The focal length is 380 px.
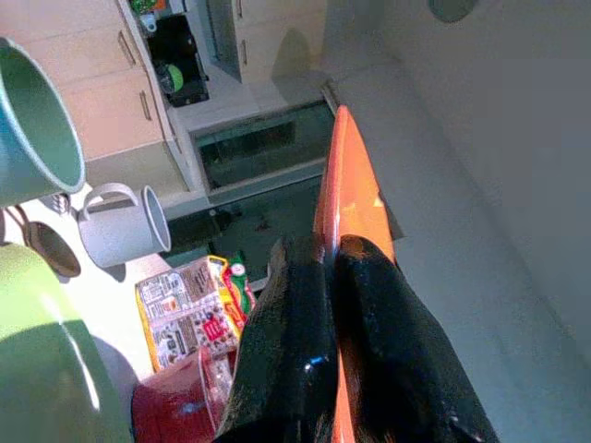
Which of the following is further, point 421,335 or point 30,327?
point 30,327

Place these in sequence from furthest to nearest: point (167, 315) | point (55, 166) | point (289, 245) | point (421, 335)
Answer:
point (167, 315), point (55, 166), point (289, 245), point (421, 335)

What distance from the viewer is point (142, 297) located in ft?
1.713

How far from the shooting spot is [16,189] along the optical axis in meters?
0.199

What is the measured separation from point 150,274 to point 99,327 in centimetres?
26.3

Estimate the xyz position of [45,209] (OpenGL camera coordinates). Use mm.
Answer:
(-234, 7, -350)

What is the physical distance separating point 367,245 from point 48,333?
0.276m

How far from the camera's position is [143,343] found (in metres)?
0.491

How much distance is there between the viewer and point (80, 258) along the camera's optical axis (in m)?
0.390

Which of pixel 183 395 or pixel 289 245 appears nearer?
pixel 289 245

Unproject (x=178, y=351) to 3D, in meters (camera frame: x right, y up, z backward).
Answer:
(-0.154, -0.180, -0.498)

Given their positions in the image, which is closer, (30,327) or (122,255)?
(30,327)

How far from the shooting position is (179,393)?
0.381 m

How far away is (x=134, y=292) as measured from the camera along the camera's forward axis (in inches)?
20.63

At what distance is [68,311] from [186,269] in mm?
248

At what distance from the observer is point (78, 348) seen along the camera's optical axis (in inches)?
11.57

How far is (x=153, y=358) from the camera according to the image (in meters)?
0.494

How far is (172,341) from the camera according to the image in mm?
502

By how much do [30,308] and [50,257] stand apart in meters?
0.064

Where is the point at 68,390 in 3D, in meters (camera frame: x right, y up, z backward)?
(-0.163, -0.126, -0.269)

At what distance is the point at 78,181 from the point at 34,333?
112 millimetres

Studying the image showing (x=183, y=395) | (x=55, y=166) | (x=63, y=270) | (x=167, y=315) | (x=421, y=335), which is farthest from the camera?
(x=167, y=315)

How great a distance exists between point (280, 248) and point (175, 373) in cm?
37.8
